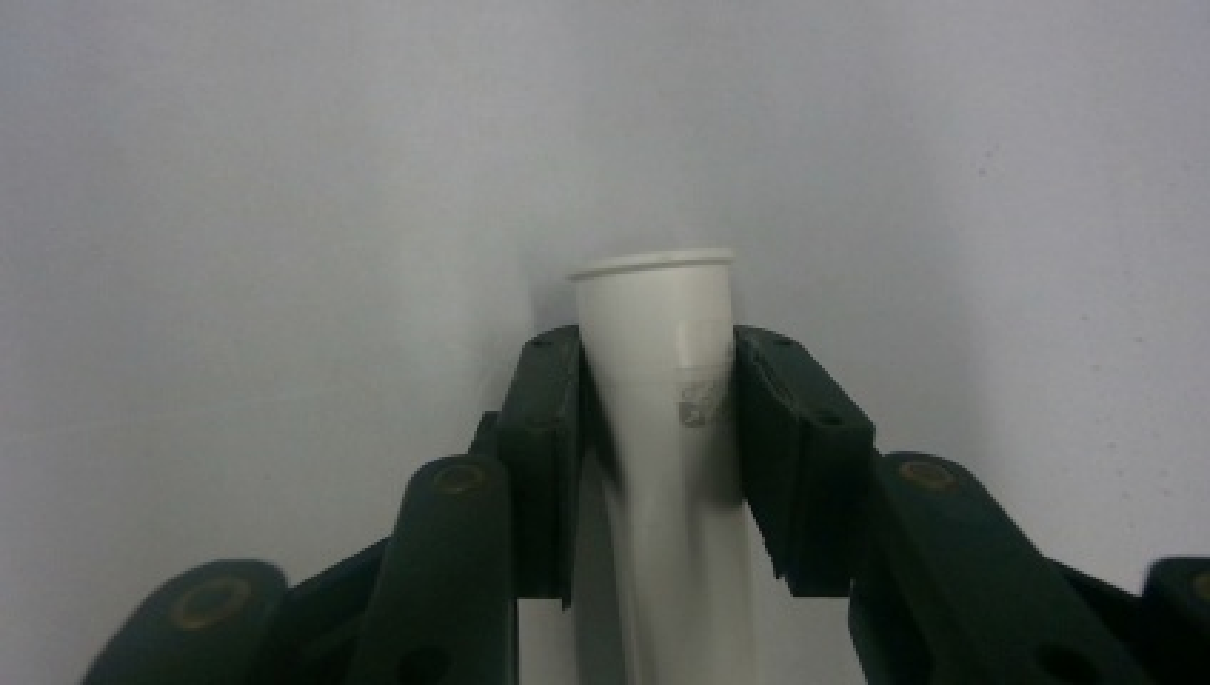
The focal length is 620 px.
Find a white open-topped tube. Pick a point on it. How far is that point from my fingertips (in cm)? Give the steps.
Where the fingertips would meet: pixel (652, 389), depth ≈ 11.2 cm
White open-topped tube: pixel (657, 326), depth ≈ 8.1 cm
Forward = object depth − fingertip depth = 8.1 − 11.2 = -3.1 cm
Right of the fingertips ≈ -0.2 cm
Down from the fingertips ≈ -1.0 cm
Total distance = √(forward² + right² + down²) = √((-3.1)² + (-0.2)² + (-1.0)²) = 3.3 cm
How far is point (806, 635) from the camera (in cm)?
11.3
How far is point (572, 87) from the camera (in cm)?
10.9
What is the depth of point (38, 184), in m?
0.100
